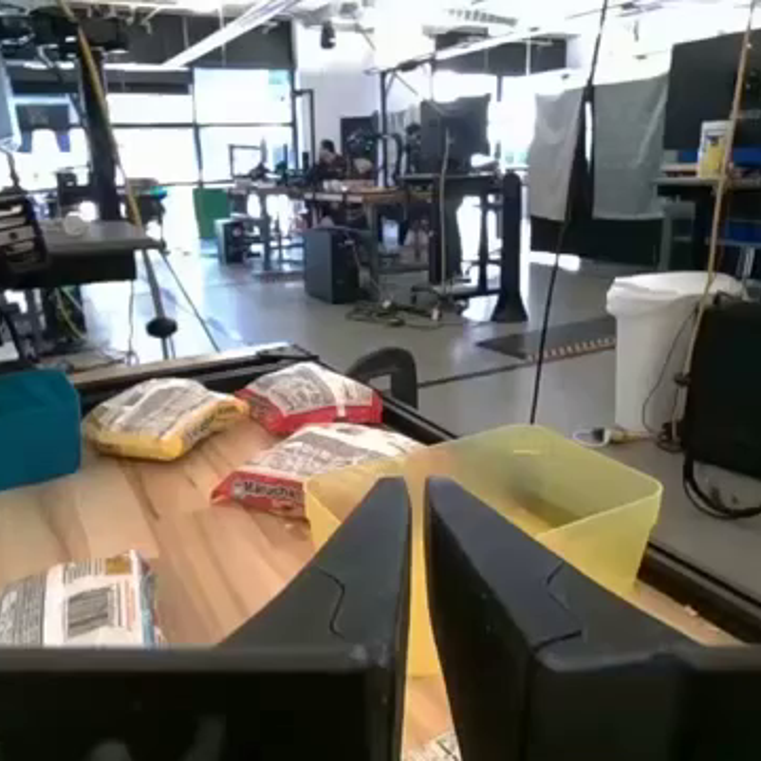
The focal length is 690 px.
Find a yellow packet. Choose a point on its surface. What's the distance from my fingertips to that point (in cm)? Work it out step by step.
Where the fingertips would meet: pixel (423, 503), depth ≈ 10.9 cm
Yellow packet: pixel (165, 413), depth ≈ 62.6 cm
Ahead = object depth - fingertip depth = 62.6 - 10.9 = 51.7 cm
Right of the fingertips ≈ -18.5 cm
Down from the fingertips ≈ 0.5 cm
Straight-line distance = √(ahead² + right² + down²) = √(51.7² + (-18.5)² + 0.5²) = 54.9 cm
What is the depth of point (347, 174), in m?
5.36
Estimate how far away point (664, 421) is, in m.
2.70
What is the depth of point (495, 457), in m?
0.45
